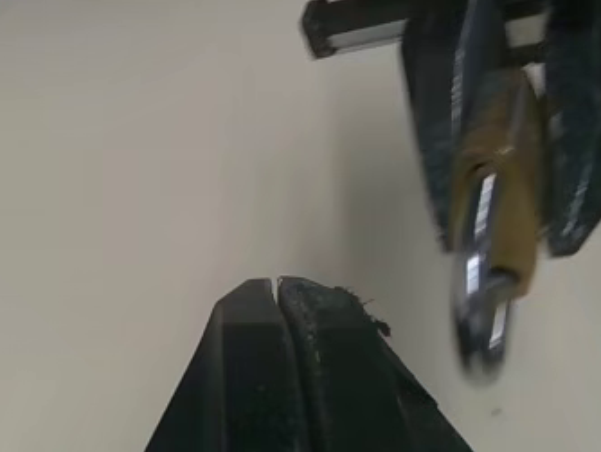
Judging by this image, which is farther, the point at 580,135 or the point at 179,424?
the point at 580,135

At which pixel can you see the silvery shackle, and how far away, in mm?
[479, 319], 91 mm

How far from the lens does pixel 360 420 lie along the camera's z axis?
0.066 metres

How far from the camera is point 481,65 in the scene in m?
0.120

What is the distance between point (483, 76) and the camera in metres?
0.119

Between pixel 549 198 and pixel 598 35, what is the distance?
0.094 feet

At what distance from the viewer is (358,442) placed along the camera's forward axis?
6.4cm

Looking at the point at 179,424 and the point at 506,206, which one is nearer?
the point at 179,424

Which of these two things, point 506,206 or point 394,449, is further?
point 506,206

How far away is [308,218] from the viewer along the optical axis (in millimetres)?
290

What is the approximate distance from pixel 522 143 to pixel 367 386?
0.050m

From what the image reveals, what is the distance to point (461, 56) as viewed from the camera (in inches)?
4.70

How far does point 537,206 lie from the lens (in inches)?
3.98

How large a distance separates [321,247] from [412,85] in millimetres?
162

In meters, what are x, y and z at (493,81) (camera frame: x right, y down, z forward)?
(0.031, -0.023, 0.118)

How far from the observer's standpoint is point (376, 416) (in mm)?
67

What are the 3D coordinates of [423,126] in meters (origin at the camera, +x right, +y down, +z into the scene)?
(0.019, -0.015, 0.112)

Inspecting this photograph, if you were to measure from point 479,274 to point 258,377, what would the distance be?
3.3 cm
